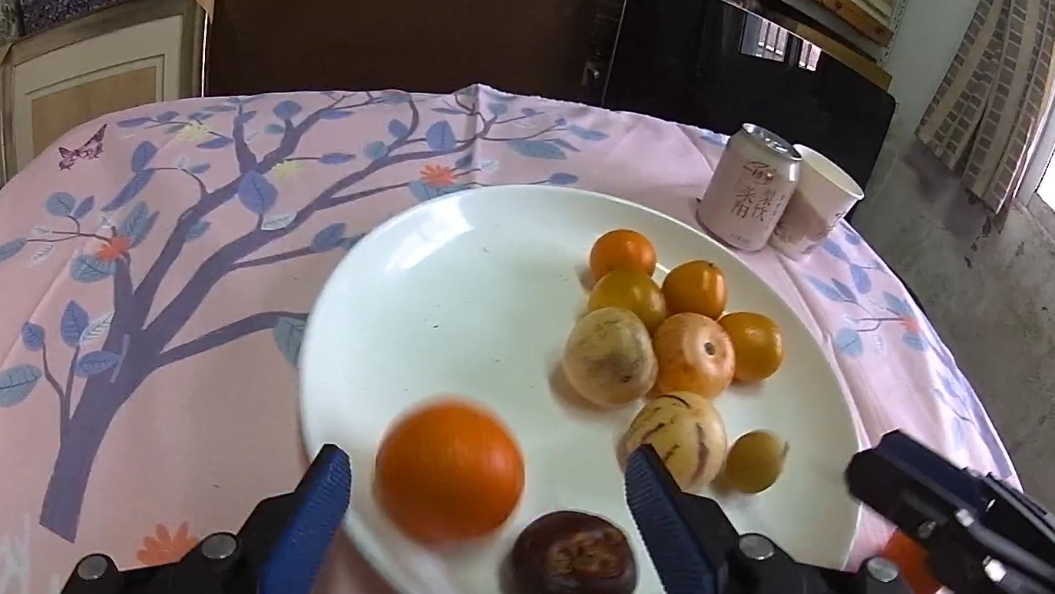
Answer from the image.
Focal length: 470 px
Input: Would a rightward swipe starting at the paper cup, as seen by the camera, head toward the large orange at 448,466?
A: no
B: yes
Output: A: no
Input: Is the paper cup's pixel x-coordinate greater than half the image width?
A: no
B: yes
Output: B: yes
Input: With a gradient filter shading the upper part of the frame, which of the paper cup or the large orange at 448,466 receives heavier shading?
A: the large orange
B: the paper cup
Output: B: the paper cup
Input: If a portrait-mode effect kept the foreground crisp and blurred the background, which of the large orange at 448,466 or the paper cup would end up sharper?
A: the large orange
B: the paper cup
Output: A: the large orange
